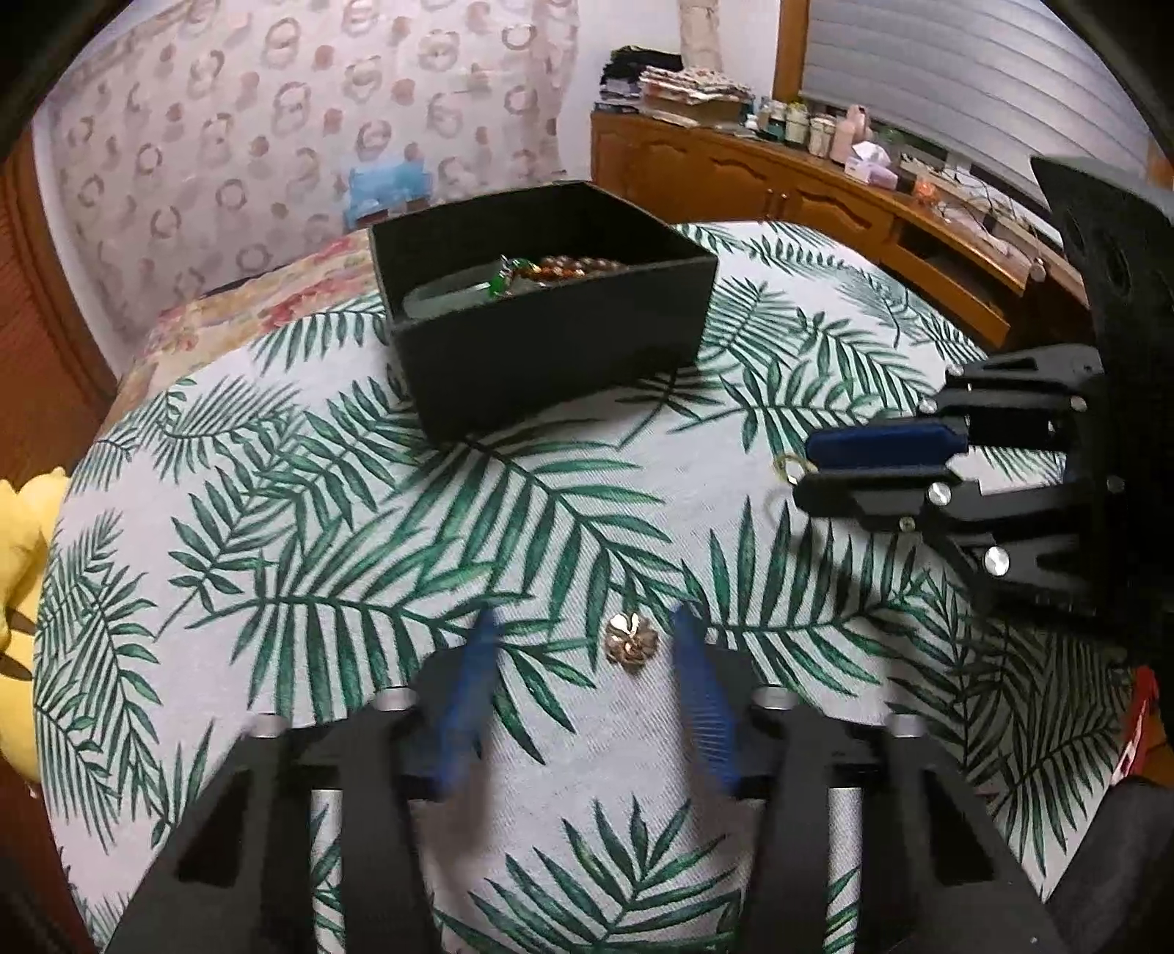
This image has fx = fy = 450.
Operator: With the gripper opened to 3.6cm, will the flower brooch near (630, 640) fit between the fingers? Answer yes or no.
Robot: yes
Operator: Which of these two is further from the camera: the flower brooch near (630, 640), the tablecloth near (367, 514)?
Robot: tablecloth
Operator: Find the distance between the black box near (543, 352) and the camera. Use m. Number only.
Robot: 0.157
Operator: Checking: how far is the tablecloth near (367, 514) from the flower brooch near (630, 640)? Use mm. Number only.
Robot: 102
